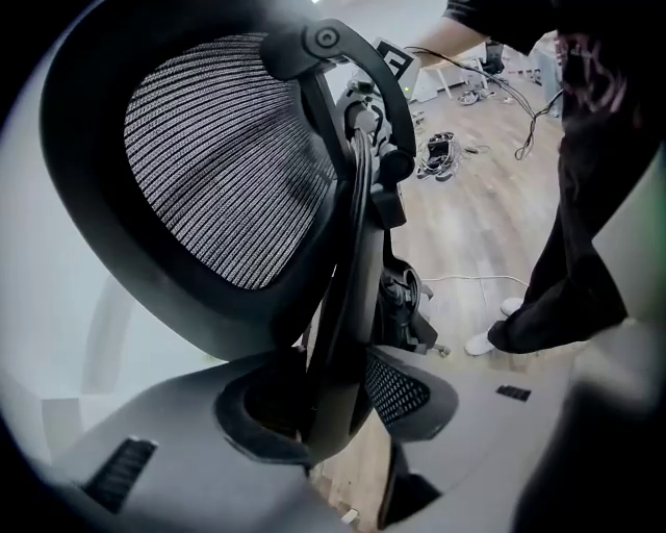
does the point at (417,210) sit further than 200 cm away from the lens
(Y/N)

N.

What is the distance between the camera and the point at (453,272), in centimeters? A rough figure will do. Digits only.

90

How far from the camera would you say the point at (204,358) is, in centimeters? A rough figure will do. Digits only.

74

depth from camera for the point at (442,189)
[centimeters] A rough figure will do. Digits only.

120

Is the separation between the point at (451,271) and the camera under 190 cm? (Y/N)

Y.

